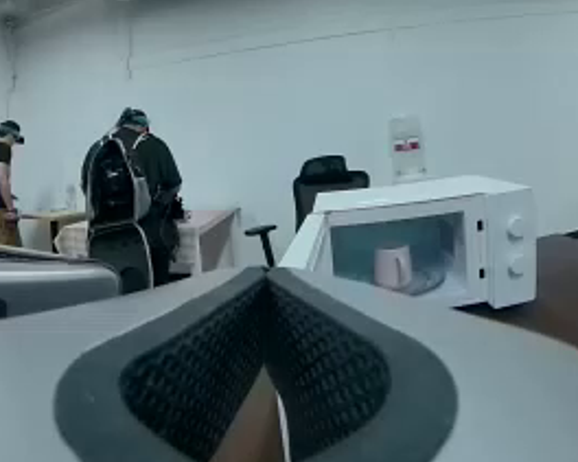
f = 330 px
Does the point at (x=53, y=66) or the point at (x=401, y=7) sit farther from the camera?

That would be the point at (x=53, y=66).

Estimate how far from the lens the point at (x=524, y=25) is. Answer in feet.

Close to 7.2 ft.

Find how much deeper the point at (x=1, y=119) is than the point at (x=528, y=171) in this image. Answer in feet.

by 1.4 ft

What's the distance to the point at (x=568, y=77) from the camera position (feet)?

The camera is 7.4 ft from the point at (x=568, y=77).

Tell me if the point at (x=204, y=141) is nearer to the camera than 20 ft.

yes

